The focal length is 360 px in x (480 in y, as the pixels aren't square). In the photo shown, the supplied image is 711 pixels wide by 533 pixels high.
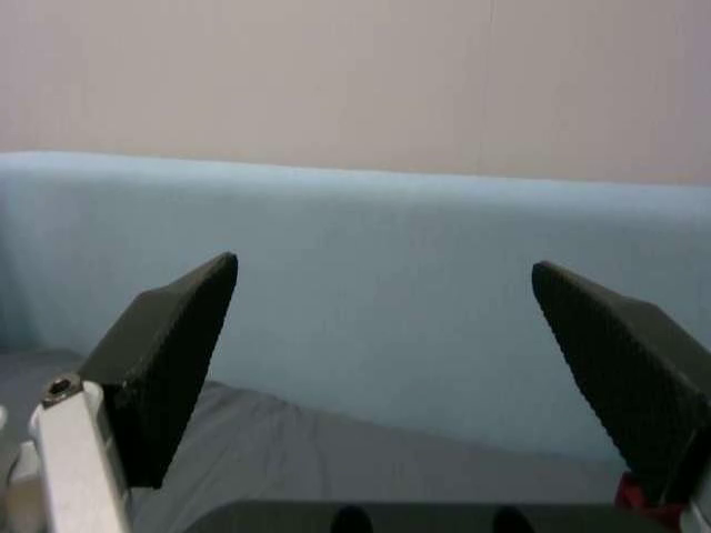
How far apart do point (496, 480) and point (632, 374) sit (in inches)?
13.30

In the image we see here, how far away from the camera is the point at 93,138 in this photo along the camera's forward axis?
583mm

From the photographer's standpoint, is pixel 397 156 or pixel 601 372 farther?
pixel 397 156

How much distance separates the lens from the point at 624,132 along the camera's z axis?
0.422 metres

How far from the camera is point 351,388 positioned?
42.0 cm

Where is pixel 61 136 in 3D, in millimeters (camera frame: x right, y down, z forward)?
(-480, -168, 592)

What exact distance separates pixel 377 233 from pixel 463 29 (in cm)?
23.4

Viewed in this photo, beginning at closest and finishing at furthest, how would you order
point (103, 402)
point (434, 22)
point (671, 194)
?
point (103, 402)
point (671, 194)
point (434, 22)

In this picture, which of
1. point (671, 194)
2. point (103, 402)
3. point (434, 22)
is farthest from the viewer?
point (434, 22)

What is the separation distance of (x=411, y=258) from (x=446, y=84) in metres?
0.195

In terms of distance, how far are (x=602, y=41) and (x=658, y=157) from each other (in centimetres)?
12.1

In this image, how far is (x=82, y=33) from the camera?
0.549 m

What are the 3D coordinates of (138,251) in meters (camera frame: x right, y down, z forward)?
(-0.271, -0.019, 0.458)

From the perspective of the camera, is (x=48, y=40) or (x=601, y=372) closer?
(x=601, y=372)

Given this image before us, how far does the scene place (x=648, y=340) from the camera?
0.268 ft

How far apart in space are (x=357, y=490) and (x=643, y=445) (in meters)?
0.344

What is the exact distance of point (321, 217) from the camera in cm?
38.9

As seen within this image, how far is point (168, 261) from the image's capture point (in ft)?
1.470

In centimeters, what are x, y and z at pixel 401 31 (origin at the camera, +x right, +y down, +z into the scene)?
(6.4, -22.9, 45.6)

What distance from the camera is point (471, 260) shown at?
1.175 ft

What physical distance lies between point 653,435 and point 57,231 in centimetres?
62.5

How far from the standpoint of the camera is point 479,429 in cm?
39.6
